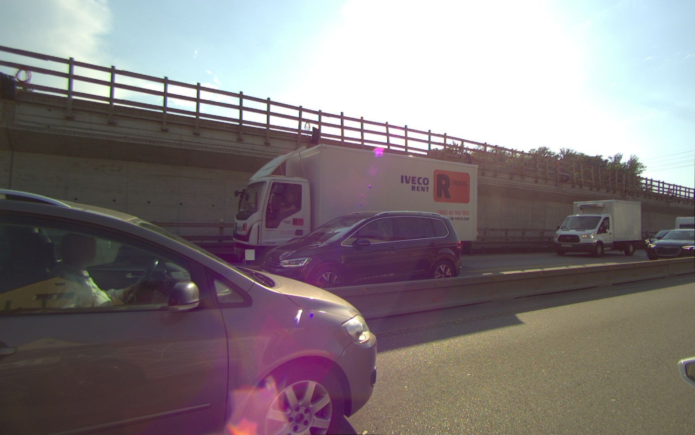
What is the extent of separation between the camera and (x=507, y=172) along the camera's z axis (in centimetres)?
2316

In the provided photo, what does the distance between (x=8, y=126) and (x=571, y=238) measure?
22934 mm

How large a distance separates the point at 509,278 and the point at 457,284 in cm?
149

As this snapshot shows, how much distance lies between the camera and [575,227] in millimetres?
18022

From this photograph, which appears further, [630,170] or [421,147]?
[630,170]

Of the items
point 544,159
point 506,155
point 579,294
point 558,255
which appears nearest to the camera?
point 579,294

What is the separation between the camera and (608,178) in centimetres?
2998

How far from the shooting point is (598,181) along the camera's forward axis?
29.4 meters

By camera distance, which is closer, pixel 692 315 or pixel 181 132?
pixel 692 315

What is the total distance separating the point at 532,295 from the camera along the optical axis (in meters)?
7.20

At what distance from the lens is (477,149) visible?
21445 mm

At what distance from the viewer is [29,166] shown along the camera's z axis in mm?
11862

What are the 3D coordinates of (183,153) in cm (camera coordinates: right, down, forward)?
(-638, -245, 1367)

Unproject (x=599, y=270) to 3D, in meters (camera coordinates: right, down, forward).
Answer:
(6.43, 1.25, 9.17)

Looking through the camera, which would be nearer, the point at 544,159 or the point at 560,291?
the point at 560,291

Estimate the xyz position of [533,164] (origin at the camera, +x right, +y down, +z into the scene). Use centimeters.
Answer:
(1247, -368, 2432)

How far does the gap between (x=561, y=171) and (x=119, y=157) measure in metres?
27.4

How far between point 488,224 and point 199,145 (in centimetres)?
1837

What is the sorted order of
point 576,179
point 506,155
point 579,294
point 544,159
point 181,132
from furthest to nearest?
1. point 576,179
2. point 544,159
3. point 506,155
4. point 181,132
5. point 579,294

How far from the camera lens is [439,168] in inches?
455

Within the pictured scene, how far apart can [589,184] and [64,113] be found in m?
32.8

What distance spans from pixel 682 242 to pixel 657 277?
7.77 m

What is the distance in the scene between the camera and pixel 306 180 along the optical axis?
9403mm
